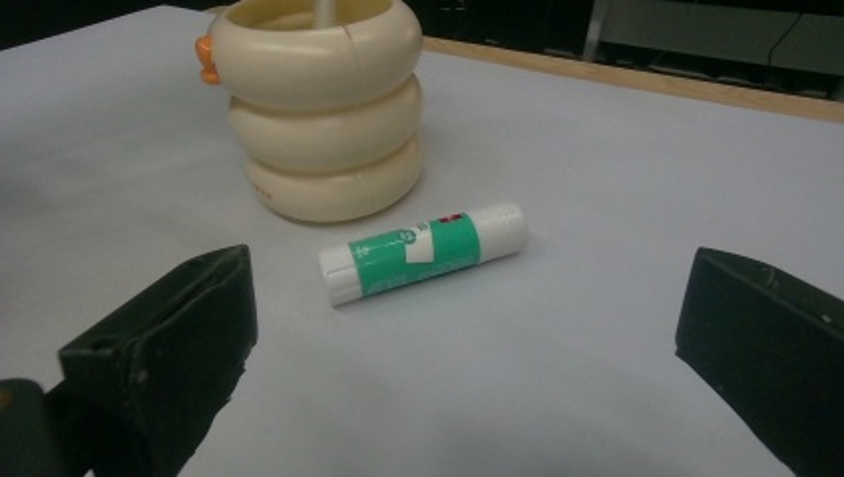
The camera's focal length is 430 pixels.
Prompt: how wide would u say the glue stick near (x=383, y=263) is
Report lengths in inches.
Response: 0.9 in

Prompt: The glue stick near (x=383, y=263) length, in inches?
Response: 3.8 in

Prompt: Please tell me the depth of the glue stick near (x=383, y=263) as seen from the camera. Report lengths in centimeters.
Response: 18.5 cm

